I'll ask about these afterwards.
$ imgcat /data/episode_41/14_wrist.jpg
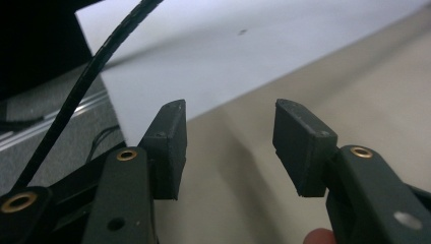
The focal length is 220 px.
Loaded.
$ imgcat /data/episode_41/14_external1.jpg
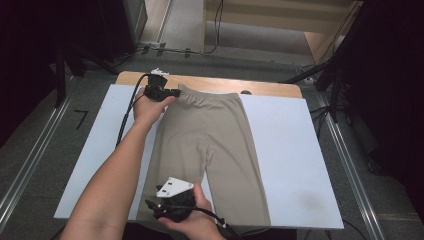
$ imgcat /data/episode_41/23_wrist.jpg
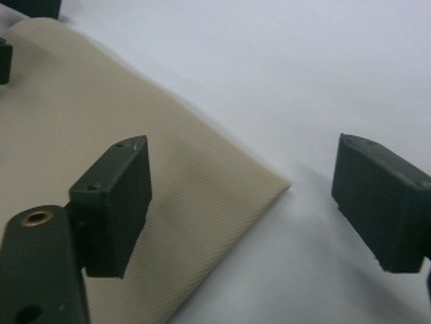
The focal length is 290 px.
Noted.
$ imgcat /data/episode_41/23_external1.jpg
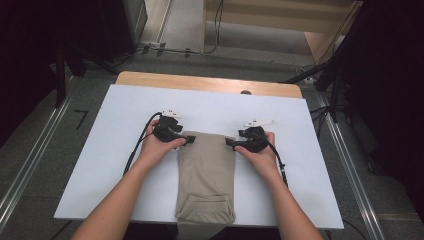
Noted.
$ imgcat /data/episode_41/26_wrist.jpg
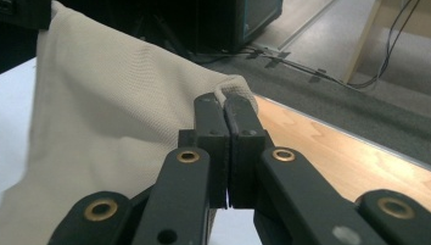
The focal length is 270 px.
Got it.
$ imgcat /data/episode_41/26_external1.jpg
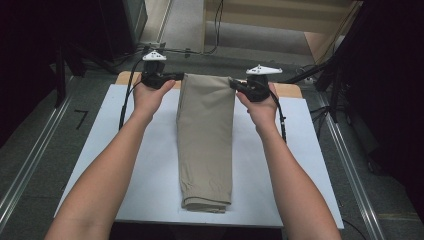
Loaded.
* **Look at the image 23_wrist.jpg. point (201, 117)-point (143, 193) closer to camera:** Point (143, 193).
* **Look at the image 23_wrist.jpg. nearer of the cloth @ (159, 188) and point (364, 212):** Point (364, 212).
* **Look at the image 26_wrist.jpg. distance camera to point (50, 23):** 6.8 in.
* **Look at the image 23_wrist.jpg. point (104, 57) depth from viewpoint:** 7.7 in.
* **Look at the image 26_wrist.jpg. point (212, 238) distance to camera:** 9.3 in.
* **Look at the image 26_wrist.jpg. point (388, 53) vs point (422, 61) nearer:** Point (388, 53).
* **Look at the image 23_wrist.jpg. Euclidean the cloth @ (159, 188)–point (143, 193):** 1.7 in.
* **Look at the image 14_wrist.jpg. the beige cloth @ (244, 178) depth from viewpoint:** 5.2 in.
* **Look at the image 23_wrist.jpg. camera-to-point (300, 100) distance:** 6.1 in.
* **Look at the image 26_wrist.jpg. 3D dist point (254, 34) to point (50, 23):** 64.9 in.
